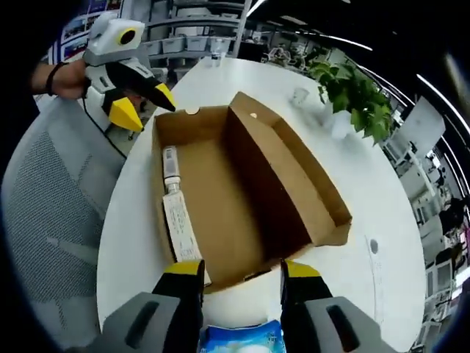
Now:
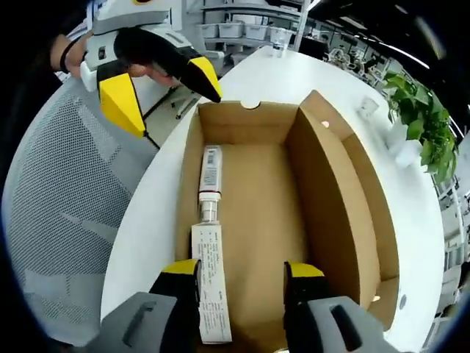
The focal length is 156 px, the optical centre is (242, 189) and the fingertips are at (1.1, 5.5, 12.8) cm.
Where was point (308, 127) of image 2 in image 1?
[237, 121]
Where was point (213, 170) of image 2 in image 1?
[172, 162]
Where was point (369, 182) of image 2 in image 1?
[301, 153]
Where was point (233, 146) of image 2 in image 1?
[184, 145]
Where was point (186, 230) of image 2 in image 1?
[160, 202]
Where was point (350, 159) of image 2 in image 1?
[281, 139]
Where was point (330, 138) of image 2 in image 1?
[258, 126]
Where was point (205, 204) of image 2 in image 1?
[170, 186]
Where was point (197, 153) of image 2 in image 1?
[158, 153]
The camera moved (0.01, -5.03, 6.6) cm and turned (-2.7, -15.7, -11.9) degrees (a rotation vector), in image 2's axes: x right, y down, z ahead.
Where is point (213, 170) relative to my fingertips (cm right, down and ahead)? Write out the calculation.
Same point in image 1: (172, 162)
Lens distortion: too large to triangulate
Depth by eye ≈ 20.2 cm
Right of the camera = (x - centre x) · depth / focal length = (213 - 242) · 20.2 / 156 = -3.8 cm
Down from the camera = (y - centre y) · depth / focal length = (170 - 189) · 20.2 / 156 = -2.5 cm
From the fingertips = (right, down, depth) - fingertips = (-3.8, -2.5, 20.2) - (1.1, 5.5, 12.8) = (-4.9, -8.0, 7.4) cm
Would closing now pinch that exact spot? no
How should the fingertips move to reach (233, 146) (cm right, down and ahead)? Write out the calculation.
Same point in image 1: (184, 145)
Lens distortion: too large to triangulate
Depth by eye ≈ 26.0 cm
Right of the camera ≈ -1.4 cm
Down from the camera ≈ -7.3 cm
From the fingertips = (right, down, depth) - fingertips = (-1.4, -7.3, 26.0) - (1.1, 5.5, 12.8) = (-2.5, -12.8, 13.2) cm
Would closing now pinch that exact spot? no
